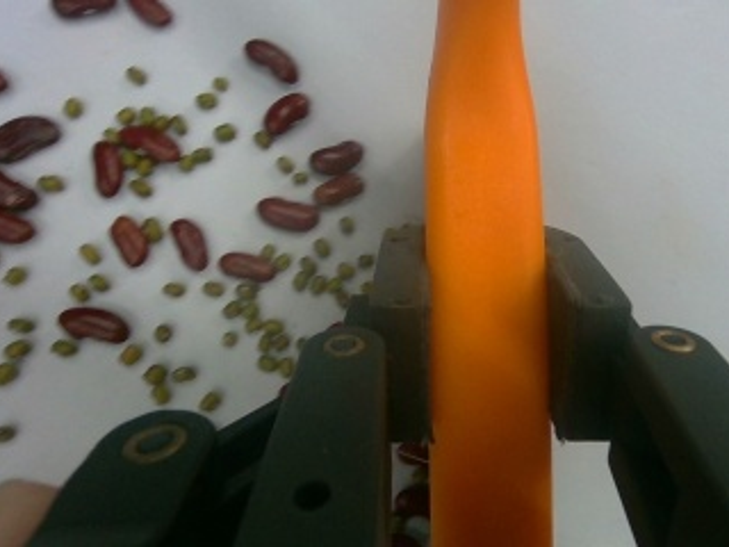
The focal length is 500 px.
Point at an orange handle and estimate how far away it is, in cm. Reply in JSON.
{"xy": [484, 206], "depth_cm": 7.6}
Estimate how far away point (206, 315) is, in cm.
13.4
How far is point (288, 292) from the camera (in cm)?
14.1
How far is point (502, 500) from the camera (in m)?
0.078
